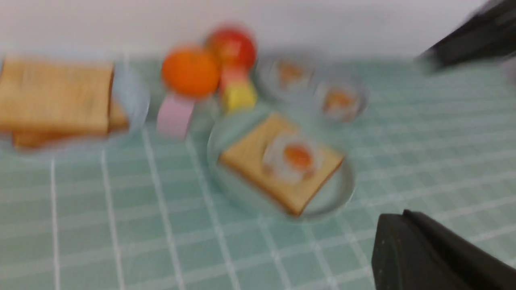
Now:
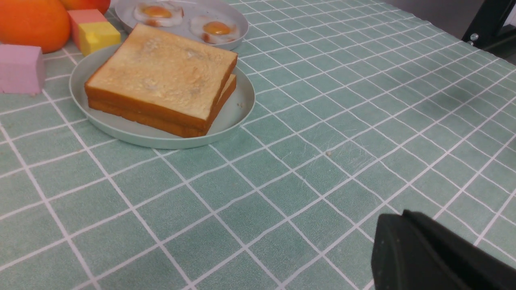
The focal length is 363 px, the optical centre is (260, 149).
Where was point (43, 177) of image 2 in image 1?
[173, 223]
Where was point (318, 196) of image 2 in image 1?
out of view
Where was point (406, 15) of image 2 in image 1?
out of view
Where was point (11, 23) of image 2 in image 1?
[178, 75]
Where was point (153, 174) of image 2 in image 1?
[251, 241]
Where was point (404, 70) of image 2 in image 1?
out of view
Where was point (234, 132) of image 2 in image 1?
[325, 215]
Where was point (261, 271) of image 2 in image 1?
out of view
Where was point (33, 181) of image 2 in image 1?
[166, 224]
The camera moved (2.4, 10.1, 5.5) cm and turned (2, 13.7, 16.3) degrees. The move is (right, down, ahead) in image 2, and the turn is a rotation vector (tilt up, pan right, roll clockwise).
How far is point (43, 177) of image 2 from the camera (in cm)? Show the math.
Same point in image 1: (173, 223)
Lens distortion: small
With the camera's turn undone = (173, 223) rotated by (-2, -13.7, -16.3) degrees = (103, 280)
Parallax in y = 280 - 177 = 103 px
Pixels from centre = 280 - 149 = 131 px
Depth = (focal length × move down - pixels from centre × move ahead) / parallax = (363 × 10.1 - 131 × 5.5) / 103 = (3666.3 - 720.5) / 103 = 2945.8 / 103 = 28.6 cm
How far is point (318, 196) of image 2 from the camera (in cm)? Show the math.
Same point in image 1: out of view, so can't triangulate
Depth ≈ 33.8 cm
